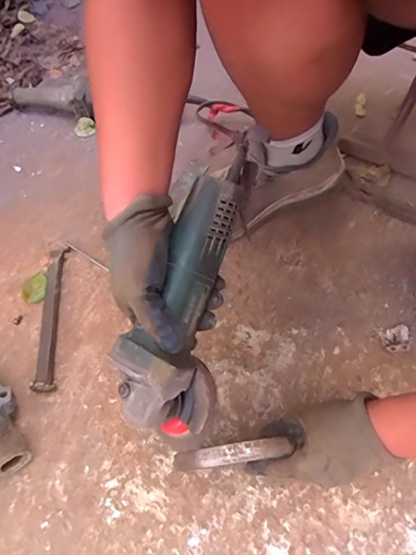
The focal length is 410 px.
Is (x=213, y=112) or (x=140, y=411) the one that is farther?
(x=213, y=112)

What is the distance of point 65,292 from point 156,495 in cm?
33.4

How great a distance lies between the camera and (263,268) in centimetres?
70.0

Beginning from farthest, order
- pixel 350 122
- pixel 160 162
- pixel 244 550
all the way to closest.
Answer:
pixel 350 122, pixel 244 550, pixel 160 162

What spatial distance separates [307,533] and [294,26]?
22.65 inches

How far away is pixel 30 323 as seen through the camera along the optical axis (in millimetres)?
653

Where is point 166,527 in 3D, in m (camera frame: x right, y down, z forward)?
(-0.054, 0.325, 0.538)

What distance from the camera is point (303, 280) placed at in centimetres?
68.4

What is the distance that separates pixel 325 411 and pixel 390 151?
0.563 meters

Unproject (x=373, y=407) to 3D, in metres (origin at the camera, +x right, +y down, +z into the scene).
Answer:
(0.179, 0.141, 0.448)

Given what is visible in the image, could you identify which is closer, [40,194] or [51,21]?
[40,194]

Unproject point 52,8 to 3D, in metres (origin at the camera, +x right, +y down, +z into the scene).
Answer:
(-0.378, -0.656, 1.005)

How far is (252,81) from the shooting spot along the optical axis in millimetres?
397

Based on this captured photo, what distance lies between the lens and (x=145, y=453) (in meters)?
0.573

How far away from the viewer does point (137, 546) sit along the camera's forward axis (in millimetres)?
529

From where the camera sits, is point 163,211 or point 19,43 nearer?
point 163,211

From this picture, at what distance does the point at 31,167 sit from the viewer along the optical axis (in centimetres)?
77.9

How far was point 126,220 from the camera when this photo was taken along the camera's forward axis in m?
0.385

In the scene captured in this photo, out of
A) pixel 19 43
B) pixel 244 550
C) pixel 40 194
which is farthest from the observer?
pixel 19 43

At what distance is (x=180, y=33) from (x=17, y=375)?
20.19 inches

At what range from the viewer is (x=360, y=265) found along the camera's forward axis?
69.7cm

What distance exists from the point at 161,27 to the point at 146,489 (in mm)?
543

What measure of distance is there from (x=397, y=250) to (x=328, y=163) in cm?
19.2
